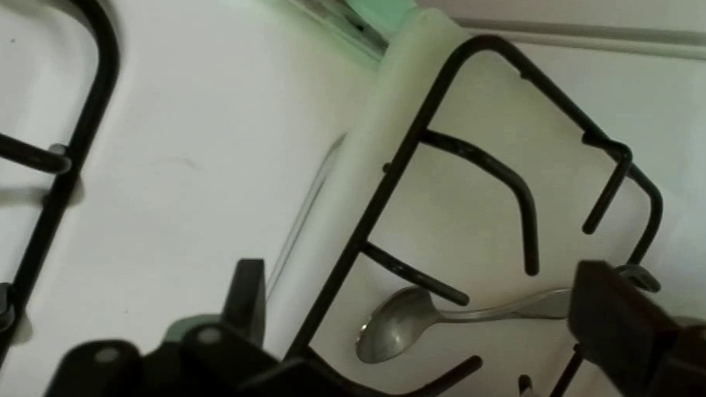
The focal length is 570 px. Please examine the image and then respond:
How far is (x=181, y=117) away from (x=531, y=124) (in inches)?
7.07

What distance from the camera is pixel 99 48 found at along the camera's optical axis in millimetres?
195

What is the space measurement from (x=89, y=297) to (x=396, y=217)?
0.14 metres

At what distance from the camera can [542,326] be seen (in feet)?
1.25

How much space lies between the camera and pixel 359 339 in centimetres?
28.4

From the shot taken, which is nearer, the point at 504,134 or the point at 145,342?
the point at 145,342

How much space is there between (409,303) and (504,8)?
0.42 metres

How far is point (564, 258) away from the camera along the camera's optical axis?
36.5 centimetres

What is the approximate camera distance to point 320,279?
0.27m

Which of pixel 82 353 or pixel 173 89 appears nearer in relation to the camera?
pixel 82 353

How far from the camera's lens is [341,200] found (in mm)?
264

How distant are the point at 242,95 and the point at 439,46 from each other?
9.2cm

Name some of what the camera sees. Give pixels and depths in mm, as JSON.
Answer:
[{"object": "spoon", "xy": [399, 324], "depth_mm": 299}]

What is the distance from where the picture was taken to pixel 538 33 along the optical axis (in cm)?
57.1

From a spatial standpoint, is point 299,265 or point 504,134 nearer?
point 299,265

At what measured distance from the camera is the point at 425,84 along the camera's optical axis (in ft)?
0.86

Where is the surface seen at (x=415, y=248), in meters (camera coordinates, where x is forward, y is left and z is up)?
(0.287, -0.031, -0.025)

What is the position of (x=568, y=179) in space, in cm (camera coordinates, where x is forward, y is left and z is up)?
(33.6, -12.2, 1.1)
